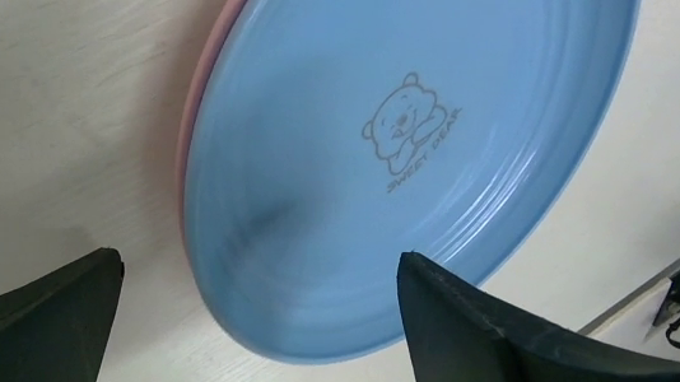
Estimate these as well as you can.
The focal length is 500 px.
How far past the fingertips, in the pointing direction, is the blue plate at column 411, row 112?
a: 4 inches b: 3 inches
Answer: b: 3 inches
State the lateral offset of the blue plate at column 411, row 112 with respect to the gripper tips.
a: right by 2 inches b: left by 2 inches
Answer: a: right by 2 inches
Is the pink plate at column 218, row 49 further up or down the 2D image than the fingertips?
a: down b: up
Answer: b: up
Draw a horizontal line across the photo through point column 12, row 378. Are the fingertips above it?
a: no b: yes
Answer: b: yes
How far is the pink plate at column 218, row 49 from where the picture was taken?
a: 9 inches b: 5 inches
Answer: b: 5 inches
